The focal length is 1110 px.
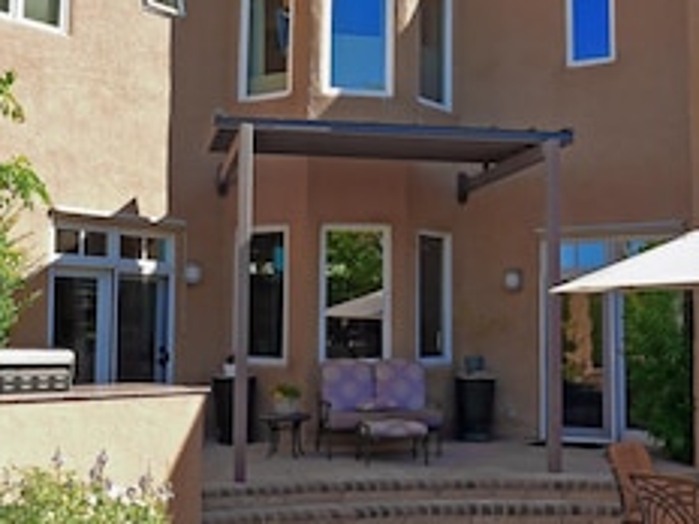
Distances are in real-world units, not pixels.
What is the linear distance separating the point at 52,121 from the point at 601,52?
24.3ft

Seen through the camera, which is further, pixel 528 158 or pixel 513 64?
pixel 513 64

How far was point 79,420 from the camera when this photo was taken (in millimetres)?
8760

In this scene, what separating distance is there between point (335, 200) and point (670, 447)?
17.7 ft

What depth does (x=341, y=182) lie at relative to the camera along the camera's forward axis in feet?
49.6

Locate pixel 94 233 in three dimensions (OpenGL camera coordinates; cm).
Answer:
(-307, 36, -1360)

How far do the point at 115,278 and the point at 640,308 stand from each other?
6662 millimetres

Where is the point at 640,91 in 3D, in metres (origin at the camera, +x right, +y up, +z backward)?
(3.94, 2.31, -14.73)

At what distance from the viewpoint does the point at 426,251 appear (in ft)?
51.5

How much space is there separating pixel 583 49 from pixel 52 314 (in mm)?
7988

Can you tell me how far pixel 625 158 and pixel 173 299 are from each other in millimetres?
6296

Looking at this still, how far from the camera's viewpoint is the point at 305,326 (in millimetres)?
14792

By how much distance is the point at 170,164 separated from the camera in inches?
575

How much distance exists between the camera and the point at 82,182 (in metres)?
13.3

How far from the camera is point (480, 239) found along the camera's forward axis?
15704 mm

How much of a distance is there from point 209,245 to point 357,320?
2241 mm

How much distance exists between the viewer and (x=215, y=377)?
14.7 m

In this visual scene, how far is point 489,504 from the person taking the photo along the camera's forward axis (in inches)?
439

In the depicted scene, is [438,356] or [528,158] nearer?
[528,158]

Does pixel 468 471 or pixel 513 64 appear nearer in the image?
pixel 468 471

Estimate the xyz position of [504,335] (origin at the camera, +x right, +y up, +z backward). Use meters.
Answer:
(2.18, -1.02, -15.36)
